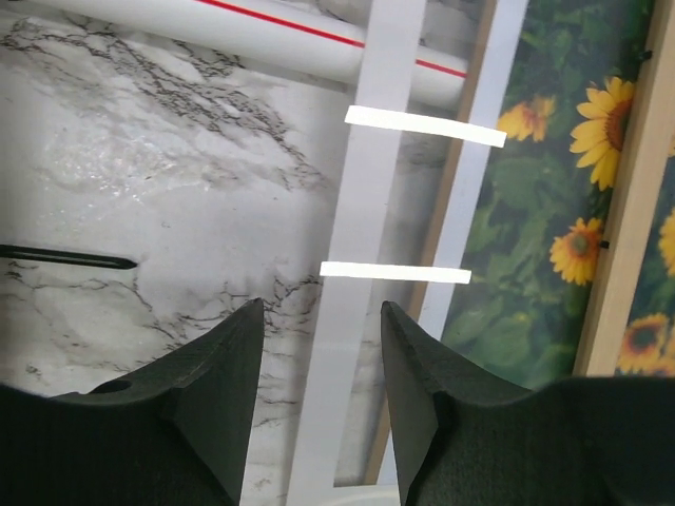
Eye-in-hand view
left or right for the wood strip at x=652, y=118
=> Right.
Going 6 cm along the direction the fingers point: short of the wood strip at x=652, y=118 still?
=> Yes.
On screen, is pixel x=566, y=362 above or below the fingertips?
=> Below.
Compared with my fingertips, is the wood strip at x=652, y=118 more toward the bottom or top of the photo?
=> Top.
